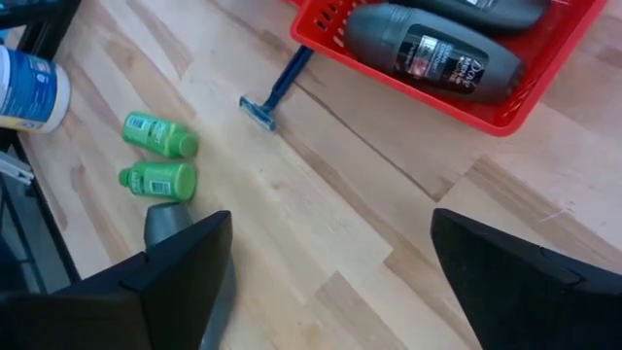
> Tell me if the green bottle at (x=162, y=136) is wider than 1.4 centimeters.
yes
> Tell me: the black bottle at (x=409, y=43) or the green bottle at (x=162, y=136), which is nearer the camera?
the black bottle
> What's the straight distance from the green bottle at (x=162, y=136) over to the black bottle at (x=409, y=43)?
24.4 centimeters
